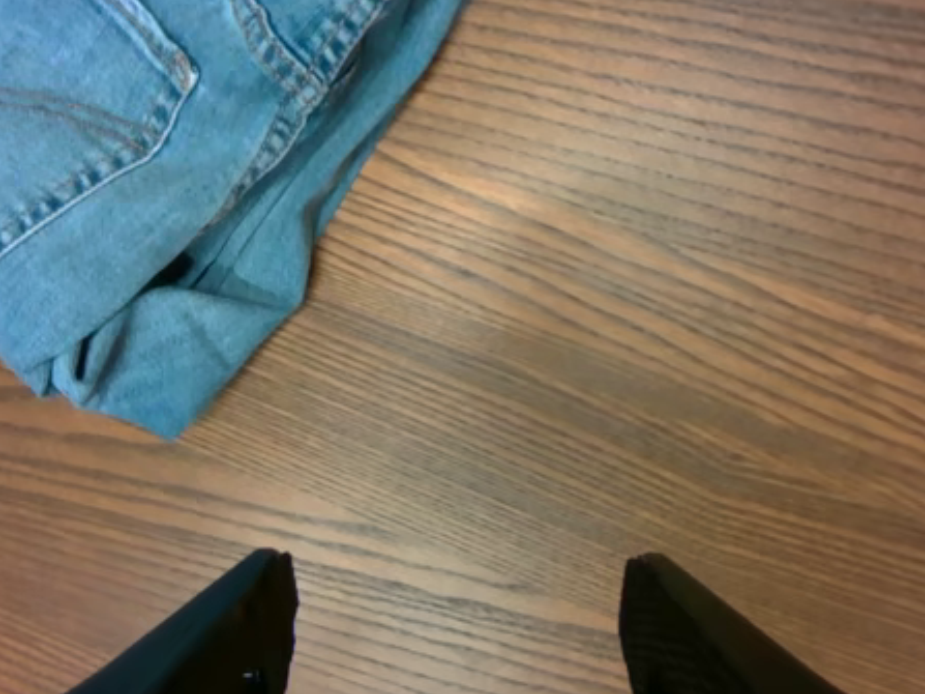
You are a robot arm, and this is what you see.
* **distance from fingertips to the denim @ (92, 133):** 28 cm.
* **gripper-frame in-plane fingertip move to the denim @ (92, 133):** Left by 16 cm, up by 3 cm.
